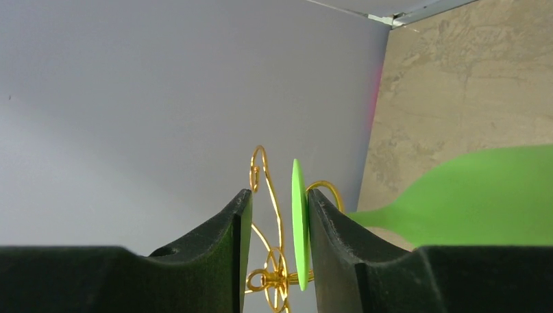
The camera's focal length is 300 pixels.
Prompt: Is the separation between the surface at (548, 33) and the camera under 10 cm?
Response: no

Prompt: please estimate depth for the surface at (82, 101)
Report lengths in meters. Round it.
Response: 0.54 m

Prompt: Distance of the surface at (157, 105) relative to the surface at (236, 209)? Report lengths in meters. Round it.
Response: 0.53 m

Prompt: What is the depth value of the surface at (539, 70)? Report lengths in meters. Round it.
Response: 0.36 m

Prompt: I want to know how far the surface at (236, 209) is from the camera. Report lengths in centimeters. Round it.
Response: 11 cm

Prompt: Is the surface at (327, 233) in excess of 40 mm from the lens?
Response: yes

